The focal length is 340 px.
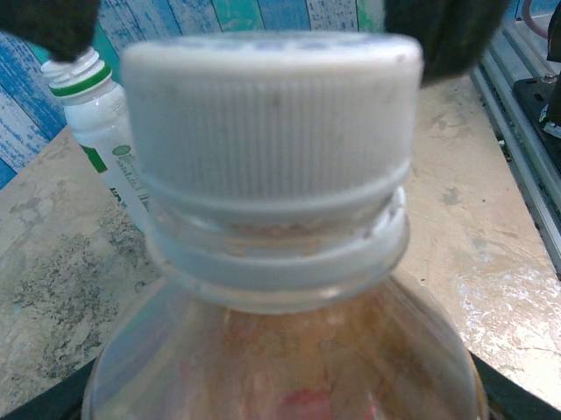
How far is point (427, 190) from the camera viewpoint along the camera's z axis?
13.23 inches

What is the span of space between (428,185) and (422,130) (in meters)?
0.094

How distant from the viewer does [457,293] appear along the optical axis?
25.8cm

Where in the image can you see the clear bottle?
(280,350)

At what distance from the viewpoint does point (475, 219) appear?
0.986ft

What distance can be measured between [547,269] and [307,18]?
0.528 metres

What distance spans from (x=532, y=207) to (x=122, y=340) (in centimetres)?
34.7

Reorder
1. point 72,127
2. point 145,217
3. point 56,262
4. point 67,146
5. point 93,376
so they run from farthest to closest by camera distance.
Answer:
point 67,146
point 56,262
point 145,217
point 72,127
point 93,376

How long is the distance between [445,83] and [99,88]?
423mm

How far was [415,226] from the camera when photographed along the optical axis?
1.017 ft

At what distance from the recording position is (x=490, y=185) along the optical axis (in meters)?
0.323

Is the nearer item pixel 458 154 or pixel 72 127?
pixel 72 127

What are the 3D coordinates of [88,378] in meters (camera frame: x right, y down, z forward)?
(-0.035, 0.030, 0.060)

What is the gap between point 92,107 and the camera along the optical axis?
8.78 inches

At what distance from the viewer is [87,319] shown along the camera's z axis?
32.2 cm

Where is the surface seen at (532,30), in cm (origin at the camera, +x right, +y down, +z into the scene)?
(36.5, -26.3, 49.4)

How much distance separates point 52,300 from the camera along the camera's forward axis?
0.349 meters

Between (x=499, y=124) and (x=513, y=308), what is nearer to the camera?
(x=513, y=308)
